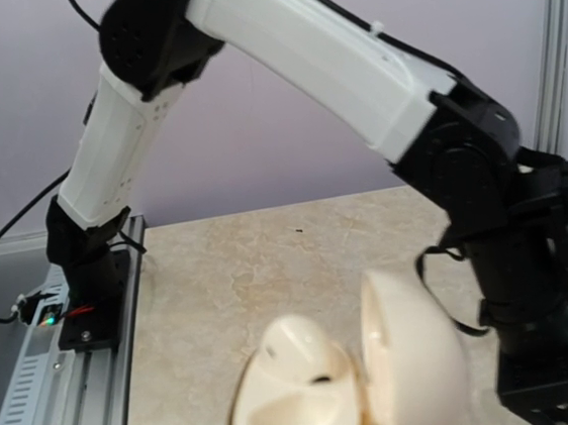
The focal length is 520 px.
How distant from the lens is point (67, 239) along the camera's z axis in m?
0.534

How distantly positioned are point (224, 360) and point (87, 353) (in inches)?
6.19

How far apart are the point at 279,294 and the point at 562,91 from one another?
0.641m

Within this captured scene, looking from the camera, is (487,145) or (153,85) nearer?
(487,145)

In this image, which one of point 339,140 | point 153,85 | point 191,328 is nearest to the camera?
point 153,85

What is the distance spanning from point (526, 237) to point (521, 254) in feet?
0.039

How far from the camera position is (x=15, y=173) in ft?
2.471

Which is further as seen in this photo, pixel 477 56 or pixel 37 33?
pixel 477 56

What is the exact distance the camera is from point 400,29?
768 millimetres

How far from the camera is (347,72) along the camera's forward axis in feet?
1.005

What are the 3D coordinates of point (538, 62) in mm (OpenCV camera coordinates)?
(452, -268, 840)

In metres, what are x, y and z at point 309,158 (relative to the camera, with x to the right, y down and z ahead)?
(0.042, -0.087, 0.836)

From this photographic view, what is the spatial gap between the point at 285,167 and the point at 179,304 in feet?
1.059

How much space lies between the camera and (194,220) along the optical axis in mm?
790

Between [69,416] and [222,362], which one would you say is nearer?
[69,416]

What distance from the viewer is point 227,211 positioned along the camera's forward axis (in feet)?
2.800

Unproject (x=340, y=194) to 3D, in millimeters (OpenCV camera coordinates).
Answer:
(96, -31, 876)

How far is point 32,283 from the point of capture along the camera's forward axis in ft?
2.191

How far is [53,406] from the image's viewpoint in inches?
18.10

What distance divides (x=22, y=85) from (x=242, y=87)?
327 mm

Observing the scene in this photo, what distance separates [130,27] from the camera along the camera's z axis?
349mm

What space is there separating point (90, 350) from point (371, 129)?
0.401 meters

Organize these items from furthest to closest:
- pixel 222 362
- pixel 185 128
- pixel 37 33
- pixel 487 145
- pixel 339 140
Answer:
pixel 339 140
pixel 185 128
pixel 37 33
pixel 222 362
pixel 487 145
